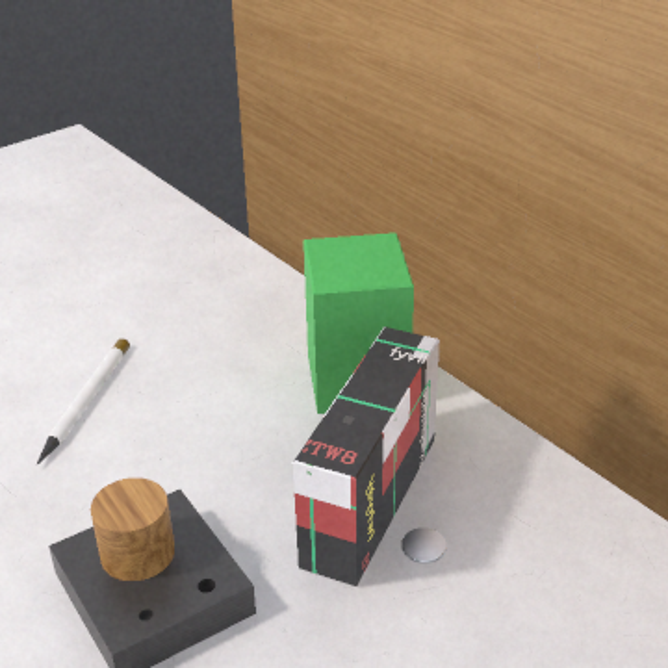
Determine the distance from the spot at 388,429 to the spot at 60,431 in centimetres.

20.1 centimeters

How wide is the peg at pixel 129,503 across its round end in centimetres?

3.5 centimeters

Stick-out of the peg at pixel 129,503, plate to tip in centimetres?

3.2 centimeters

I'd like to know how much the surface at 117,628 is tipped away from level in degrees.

0°

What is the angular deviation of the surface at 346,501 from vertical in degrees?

0°

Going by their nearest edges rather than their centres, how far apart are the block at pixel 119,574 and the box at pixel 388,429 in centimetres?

3.0 centimeters

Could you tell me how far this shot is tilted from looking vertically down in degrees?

54°

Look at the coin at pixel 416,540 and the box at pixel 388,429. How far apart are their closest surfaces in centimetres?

1.0 centimeters

